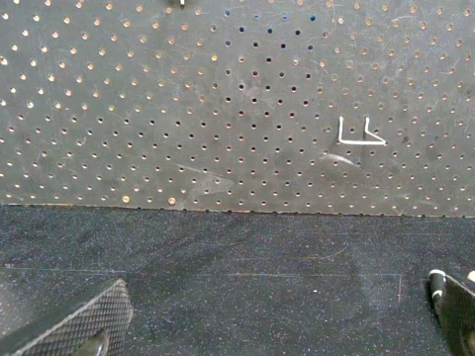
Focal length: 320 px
Input: Does steering the gripper right carry it away from the pegboard at <156, 104>? Answer in JSON.
Output: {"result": true}
Input: Looking at this wrist camera image, in which direction, left or right, would the hook at <380, 142> have to be shifted to sit in line with the gripper? Answer in JSON.
Output: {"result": "left"}
Input: Does a 10 cm forward stroke of the gripper leave the fingertips short of the pegboard at <156, 104>? Answer in JSON.
Output: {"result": true}
